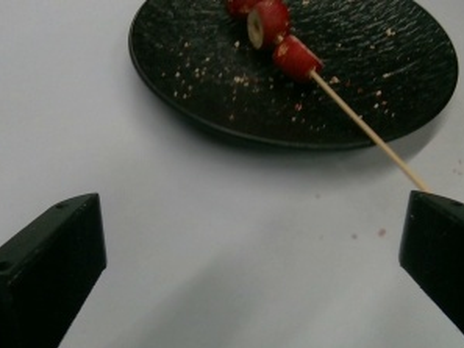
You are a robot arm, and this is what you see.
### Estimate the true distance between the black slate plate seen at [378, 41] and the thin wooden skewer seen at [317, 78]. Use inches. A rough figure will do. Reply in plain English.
Taking depth into account, the black slate plate seen at [378, 41] and the thin wooden skewer seen at [317, 78] are 3 in apart.

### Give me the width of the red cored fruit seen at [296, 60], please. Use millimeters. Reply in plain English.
A gripper closing on the red cored fruit seen at [296, 60] needs an opening of about 25 mm.

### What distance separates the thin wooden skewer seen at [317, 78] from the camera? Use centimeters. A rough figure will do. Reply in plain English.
The estimated depth of the thin wooden skewer seen at [317, 78] from the camera is 20 cm.

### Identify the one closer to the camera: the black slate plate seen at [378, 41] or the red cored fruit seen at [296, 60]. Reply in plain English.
In the comparison between the black slate plate seen at [378, 41] and the red cored fruit seen at [296, 60], the closer to the camera is the red cored fruit.

